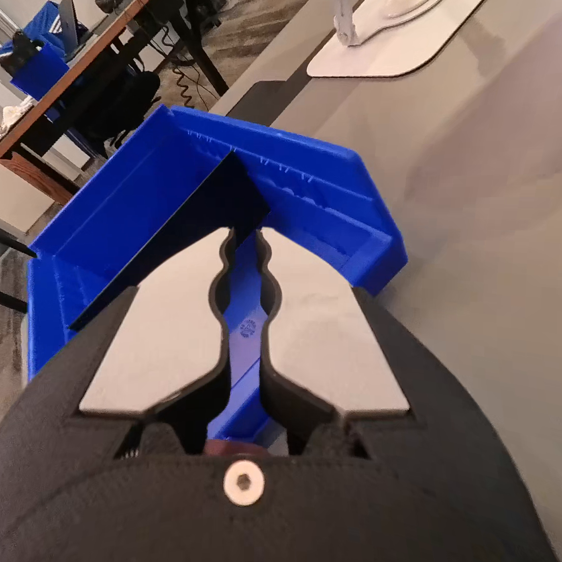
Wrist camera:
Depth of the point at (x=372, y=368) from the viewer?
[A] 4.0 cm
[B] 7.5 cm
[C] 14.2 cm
B
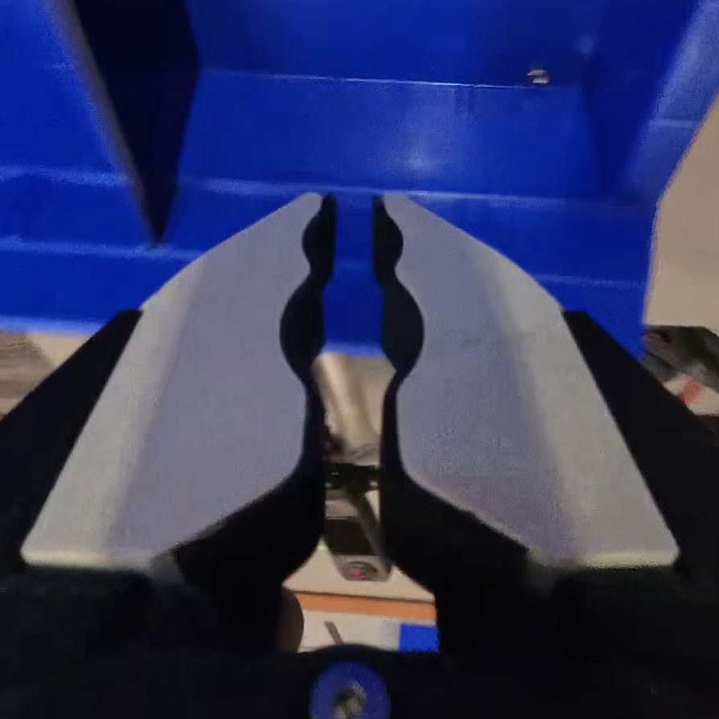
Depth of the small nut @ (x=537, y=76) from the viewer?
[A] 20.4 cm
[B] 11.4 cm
A
